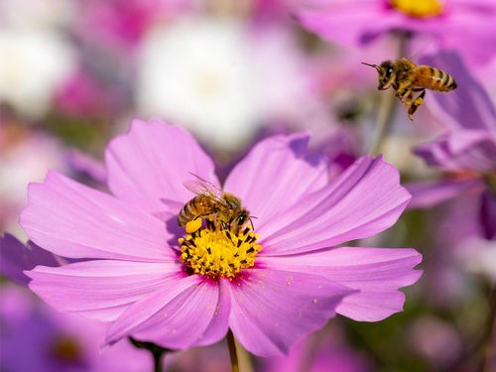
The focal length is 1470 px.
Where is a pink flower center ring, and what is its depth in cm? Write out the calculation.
Position in the image: (219, 251)
Edges: (181, 252), (261, 249)
Apparent size = √((261 - 181)² + (252 - 249)²) = 80 px
True size ≈ 1.4 cm
Distance from the camera = focal length × true size / apparent size = 1470 × 1.4 / 80 = 25.7 cm
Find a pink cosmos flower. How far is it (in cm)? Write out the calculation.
Position in the image: (232, 269)
Edges: (30, 236), (420, 257)
Apparent size = √((420 - 30)² + (257 - 236)²) = 391 px
True size ≈ 6.4 cm
Distance from the camera = focal length × true size / apparent size = 1470 × 6.4 / 391 = 24.1 cm
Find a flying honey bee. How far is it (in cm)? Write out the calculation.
Position in the image: (412, 81)
Edges: (362, 62), (455, 88)
Apparent size = √((455 - 362)² + (88 - 62)²) = 97 px
True size ≈ 1.8 cm
Distance from the camera = focal length × true size / apparent size = 1470 × 1.8 / 97 = 27.3 cm
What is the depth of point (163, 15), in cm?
61.6
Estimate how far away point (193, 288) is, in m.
0.240
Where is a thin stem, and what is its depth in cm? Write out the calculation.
Position in the image: (387, 106)
Edges: (374, 154), (406, 33)
Apparent size = √((406 - 374)² + (154 - 33)²) = 125 px
True size ≈ 2.5 cm
Distance from the camera = focal length × true size / apparent size = 1470 × 2.5 / 125 = 29.4 cm
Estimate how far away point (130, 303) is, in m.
0.229
